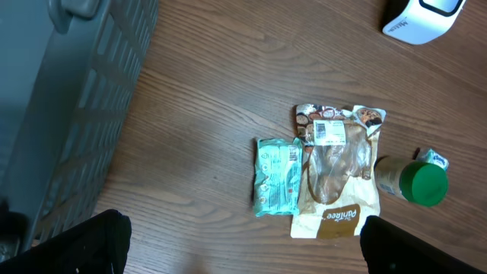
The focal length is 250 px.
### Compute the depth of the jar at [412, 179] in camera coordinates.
Relative to the camera, the jar at [412, 179] sits at a depth of 0.364 meters.

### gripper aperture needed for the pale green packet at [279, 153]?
The pale green packet at [279, 153] is roughly 0.069 meters across.

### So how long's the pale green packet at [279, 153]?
Measured end to end, the pale green packet at [279, 153] is approximately 0.114 meters.

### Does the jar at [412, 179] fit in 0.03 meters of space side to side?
no

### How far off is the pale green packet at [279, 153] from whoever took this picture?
From the viewpoint of this photo, the pale green packet at [279, 153] is 0.382 meters away.

